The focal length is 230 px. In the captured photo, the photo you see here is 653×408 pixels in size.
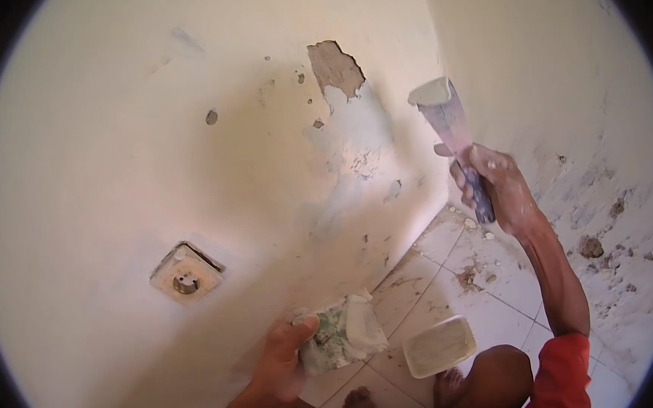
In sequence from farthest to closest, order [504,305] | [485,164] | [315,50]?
[504,305] → [315,50] → [485,164]

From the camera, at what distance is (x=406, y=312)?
649 millimetres

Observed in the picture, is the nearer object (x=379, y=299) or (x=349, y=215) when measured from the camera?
(x=349, y=215)

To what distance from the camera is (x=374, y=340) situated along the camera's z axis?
211mm

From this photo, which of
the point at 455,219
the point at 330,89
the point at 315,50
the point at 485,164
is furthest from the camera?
the point at 455,219

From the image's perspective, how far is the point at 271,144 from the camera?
0.28m

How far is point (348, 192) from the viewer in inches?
16.32

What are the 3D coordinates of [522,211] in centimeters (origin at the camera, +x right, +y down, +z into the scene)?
(20.9, 0.5, 18.1)

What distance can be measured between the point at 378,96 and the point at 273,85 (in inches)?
7.58

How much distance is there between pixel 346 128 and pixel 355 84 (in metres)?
0.07

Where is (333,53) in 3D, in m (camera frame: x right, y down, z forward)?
(0.009, -0.212, 0.274)

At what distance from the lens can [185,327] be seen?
0.898ft

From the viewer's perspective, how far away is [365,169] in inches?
16.47

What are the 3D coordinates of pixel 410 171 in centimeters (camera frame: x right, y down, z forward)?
(20.2, -8.0, 52.7)

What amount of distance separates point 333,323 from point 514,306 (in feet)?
2.21

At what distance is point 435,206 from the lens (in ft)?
2.53

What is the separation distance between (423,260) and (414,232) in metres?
0.11

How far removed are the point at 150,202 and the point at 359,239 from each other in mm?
423

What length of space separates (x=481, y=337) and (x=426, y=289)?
0.26m

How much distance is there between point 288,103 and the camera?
0.26 meters

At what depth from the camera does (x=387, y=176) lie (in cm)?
47.0

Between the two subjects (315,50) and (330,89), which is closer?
(315,50)
